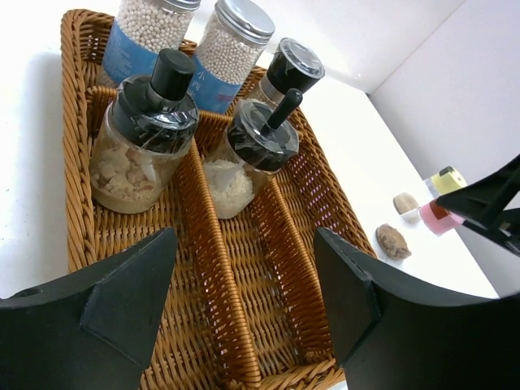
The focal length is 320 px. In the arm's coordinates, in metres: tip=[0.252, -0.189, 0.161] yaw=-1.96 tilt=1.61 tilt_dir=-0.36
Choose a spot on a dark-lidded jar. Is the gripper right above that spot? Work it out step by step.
Dark-lidded jar: pixel (150, 122)
Where the gripper would land: (147, 330)
Gap right in the picture ≈ -0.055 m
Gap up in the picture ≈ 0.087 m
Picture right, in the arm's axes = (cos(yaw), sin(yaw)) = (cos(-1.96), sin(-1.96)) = (-0.379, -0.925)
Picture up, in the arm's axes = (-sin(yaw), cos(yaw)) = (0.925, -0.379)
Move = gap right · picture right + gap up · picture up = -0.055 · (-0.379, -0.925) + 0.087 · (0.925, -0.379) = (0.101, 0.018) m
Target = tip + move = (0.252, -0.189) + (0.101, 0.018) = (0.353, -0.171) m
Distance to move = √(0.101² + 0.018²) = 0.103 m
Lined up (within 0.02 m)? 0.103 ≥ 0.02, so no
